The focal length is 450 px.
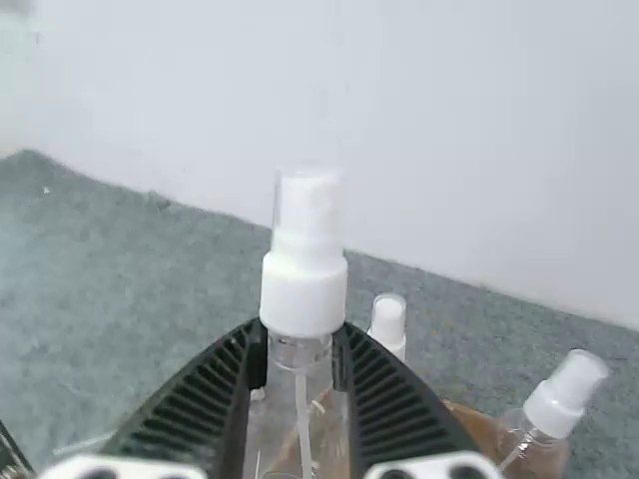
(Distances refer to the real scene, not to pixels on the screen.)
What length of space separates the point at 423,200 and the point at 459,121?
88mm

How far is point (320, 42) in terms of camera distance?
39.9 centimetres

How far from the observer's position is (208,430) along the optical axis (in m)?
0.087

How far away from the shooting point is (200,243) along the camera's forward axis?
51.4 cm

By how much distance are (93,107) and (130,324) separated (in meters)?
0.309

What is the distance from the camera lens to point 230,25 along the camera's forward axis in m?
0.427

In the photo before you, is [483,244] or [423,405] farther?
[483,244]

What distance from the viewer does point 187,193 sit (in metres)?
0.579

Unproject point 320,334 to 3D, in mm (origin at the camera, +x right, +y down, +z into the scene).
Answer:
(-2, 25, 118)

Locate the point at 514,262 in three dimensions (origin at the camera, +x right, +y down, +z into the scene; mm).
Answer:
(184, 22, 449)

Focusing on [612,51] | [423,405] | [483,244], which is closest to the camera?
[423,405]

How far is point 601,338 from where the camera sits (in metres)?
0.411

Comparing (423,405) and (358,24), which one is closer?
(423,405)

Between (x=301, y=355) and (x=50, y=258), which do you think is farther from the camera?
(x=50, y=258)

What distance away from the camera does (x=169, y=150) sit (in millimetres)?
553

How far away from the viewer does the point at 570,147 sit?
365mm

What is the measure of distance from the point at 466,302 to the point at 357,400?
373mm

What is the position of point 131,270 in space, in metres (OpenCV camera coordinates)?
(-0.208, 0.032, 0.475)

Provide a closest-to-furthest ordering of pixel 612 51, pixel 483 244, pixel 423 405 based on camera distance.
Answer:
pixel 423 405 → pixel 612 51 → pixel 483 244

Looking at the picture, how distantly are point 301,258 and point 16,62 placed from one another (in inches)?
25.62

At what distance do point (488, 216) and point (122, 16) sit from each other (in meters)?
0.427

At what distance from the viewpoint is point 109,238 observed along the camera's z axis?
20.41 inches

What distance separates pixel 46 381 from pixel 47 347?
1.53 inches
